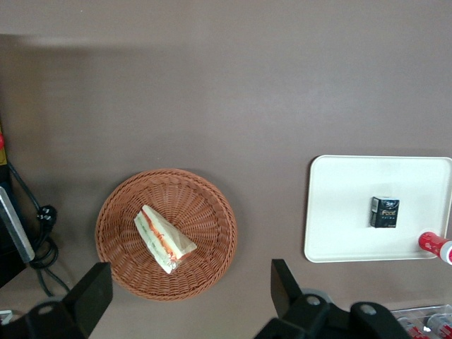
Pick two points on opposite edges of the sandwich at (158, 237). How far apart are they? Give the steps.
Real span ≈ 6.7 cm
Edge pixels: (147, 249), (172, 224)
Apparent span = √((172 − 147)² + (249 − 224)²) = 35 px
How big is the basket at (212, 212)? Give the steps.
Real span ≈ 29.2 cm
Edge pixels: (94, 235), (236, 235)
Apparent span = 236 − 94 = 142 px
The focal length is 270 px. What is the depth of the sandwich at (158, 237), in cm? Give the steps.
Distance = focal length × real span / apparent span = 270 × 6.7 / 35 = 51.7 cm
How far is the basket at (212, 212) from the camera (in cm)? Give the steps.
Distance = focal length × real span / apparent span = 270 × 29.2 / 142 = 55.5 cm
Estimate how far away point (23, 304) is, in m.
0.619
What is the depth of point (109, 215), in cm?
56.4
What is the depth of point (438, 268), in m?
0.721
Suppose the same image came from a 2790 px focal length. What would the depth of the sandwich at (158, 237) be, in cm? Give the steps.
Distance = focal length × real span / apparent span = 2790 × 6.7 / 35 = 534.1 cm
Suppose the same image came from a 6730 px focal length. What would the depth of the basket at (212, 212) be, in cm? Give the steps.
Distance = focal length × real span / apparent span = 6730 × 29.2 / 142 = 1383.9 cm
